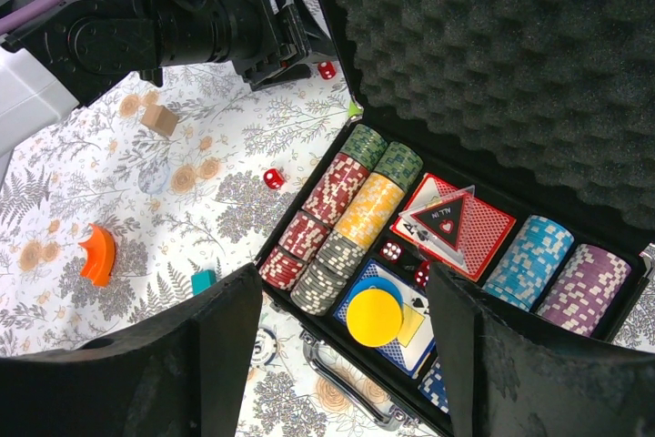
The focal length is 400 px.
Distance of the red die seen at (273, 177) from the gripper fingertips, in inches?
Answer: 12.6 inches
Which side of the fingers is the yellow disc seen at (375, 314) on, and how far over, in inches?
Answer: right: 1.0 inches
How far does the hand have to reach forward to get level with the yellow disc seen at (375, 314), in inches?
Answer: 3.1 inches
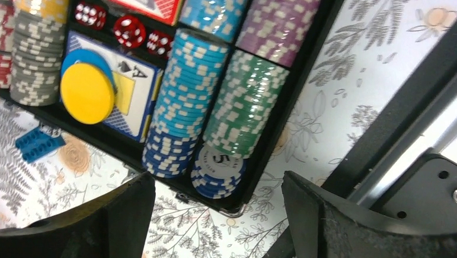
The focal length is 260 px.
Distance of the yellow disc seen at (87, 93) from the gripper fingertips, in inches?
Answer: 5.4 inches
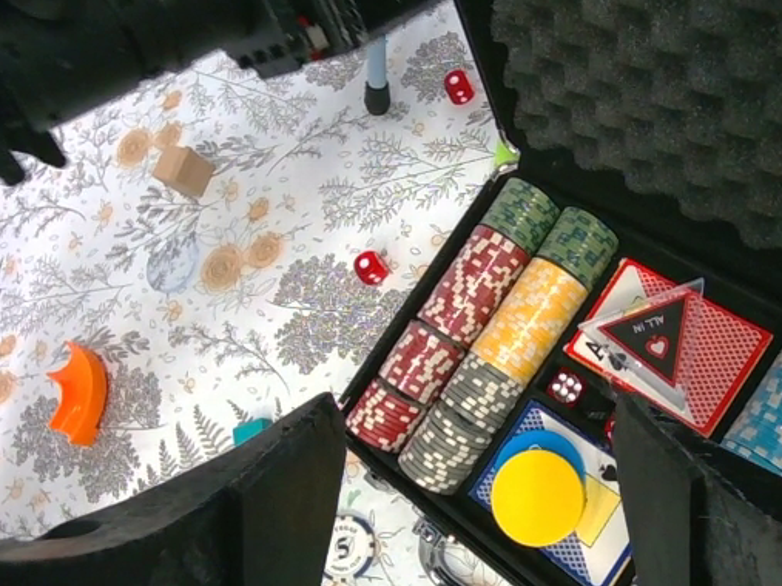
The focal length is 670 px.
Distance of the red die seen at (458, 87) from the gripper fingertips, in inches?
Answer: 15.2 inches
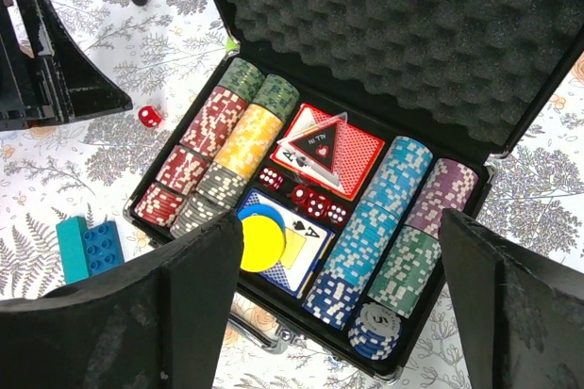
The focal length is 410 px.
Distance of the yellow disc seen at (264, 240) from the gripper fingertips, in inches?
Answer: 9.0 inches
